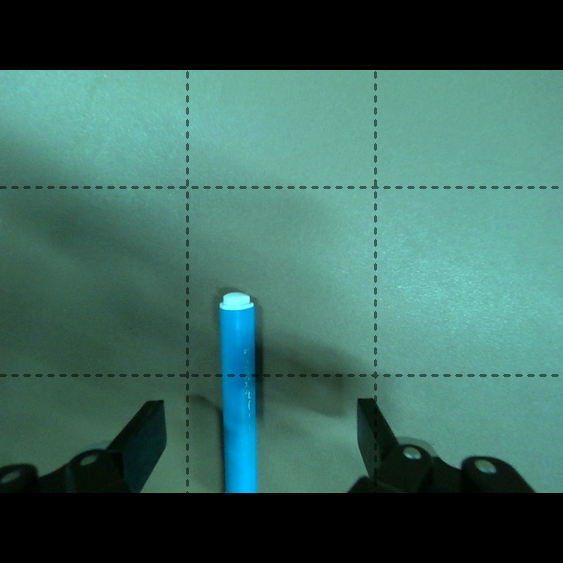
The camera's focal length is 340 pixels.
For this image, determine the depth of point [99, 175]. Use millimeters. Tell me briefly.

150 mm.

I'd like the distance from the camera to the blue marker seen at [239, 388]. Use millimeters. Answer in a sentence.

It's roughly 141 mm from the lens.

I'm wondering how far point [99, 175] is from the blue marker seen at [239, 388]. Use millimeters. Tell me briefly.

112 mm

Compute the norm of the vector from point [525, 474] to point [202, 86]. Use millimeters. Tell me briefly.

Around 224 mm.

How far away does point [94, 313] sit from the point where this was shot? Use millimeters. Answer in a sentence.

It's roughly 158 mm from the lens.

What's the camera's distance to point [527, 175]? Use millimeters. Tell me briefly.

About 139 mm from the camera.

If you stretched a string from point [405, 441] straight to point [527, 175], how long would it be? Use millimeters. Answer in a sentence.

It's about 126 mm.

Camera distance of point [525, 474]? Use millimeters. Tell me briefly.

Around 154 mm.

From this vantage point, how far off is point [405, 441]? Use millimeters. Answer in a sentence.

I'd say 156 mm.

